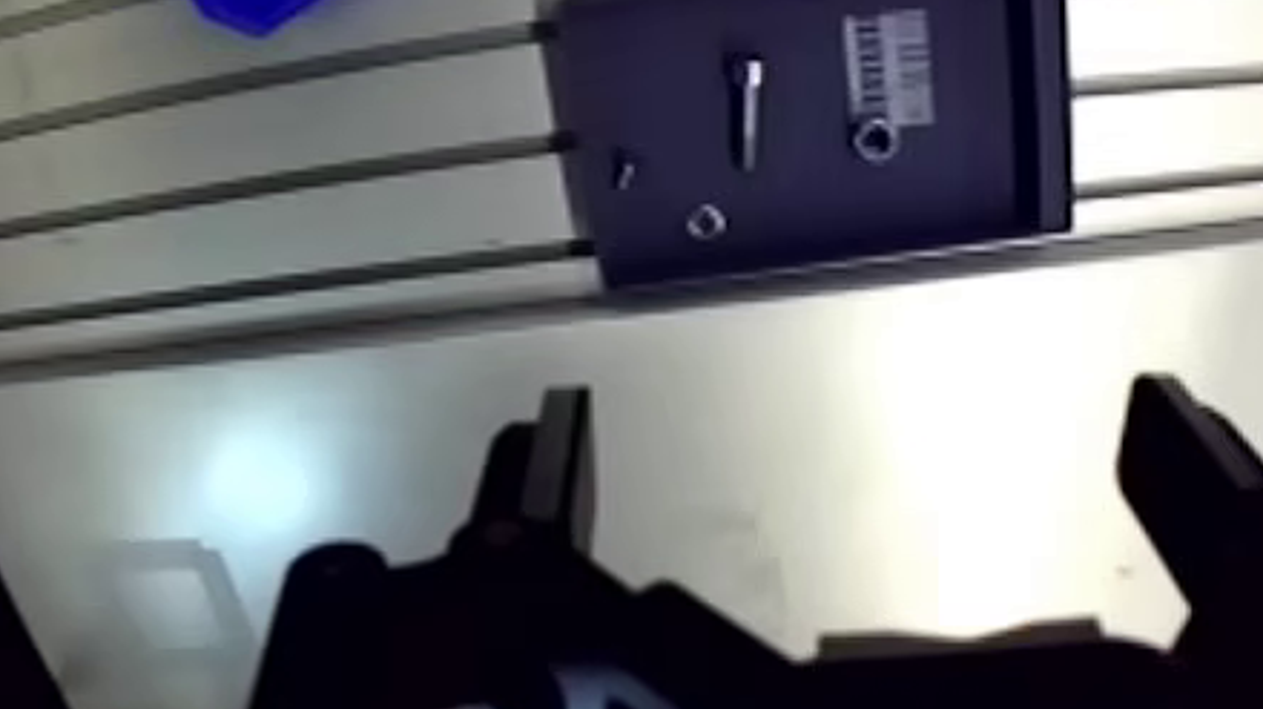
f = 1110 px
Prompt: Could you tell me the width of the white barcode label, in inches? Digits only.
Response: 1.4

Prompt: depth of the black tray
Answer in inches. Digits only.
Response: 17.3

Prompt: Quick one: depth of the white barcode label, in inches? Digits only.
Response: 18.0

